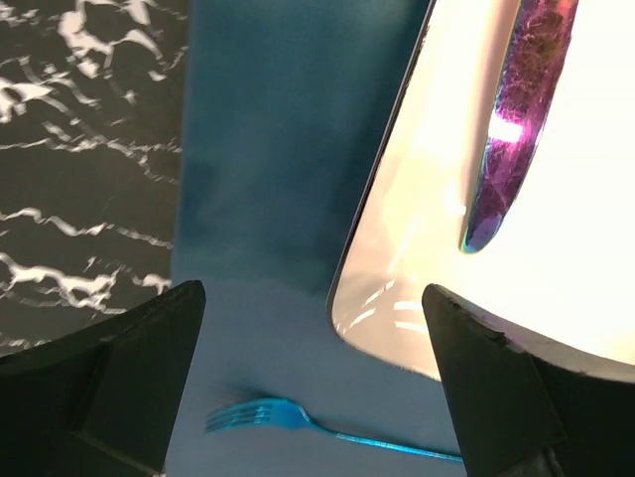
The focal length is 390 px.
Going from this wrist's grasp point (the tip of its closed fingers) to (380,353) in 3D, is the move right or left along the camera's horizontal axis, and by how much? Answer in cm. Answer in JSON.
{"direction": "right", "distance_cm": 2.9}

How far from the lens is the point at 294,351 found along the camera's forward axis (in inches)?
8.33

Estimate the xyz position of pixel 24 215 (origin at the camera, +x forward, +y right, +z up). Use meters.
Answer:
(0.200, -0.154, 0.014)

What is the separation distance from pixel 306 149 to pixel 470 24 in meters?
0.075

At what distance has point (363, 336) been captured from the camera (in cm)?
16.9

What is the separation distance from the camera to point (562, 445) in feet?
0.221

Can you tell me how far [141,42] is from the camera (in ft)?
0.512

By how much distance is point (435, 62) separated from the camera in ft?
0.403

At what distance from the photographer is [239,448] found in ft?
0.836

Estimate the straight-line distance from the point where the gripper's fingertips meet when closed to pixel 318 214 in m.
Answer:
0.041

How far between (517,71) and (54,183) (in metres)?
0.208

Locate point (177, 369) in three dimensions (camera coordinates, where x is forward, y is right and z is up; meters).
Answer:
(0.123, -0.045, -0.040)

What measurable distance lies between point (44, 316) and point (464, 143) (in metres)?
0.249

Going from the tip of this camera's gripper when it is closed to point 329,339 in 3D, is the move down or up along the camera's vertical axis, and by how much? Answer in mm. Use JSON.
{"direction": "down", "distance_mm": 32}

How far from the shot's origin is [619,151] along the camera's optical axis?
0.138 meters

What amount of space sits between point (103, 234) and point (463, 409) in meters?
0.184

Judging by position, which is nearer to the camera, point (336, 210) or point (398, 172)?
point (398, 172)

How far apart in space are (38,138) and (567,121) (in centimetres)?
22.5

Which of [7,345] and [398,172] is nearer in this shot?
[398,172]

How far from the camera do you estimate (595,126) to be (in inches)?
5.32

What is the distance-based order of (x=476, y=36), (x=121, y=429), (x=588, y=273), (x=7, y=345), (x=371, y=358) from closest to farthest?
(x=121, y=429) < (x=476, y=36) < (x=588, y=273) < (x=371, y=358) < (x=7, y=345)

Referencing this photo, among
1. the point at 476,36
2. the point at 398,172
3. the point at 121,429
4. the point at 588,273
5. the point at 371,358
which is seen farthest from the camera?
the point at 371,358

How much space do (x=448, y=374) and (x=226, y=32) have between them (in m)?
0.148

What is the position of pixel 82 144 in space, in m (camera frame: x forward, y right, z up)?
(0.179, -0.110, 0.045)

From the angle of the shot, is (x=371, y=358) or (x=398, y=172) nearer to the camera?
(x=398, y=172)

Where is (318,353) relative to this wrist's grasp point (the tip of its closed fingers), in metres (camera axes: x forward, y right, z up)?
(0.061, 0.002, -0.041)

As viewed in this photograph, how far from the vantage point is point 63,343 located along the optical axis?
3.39 inches
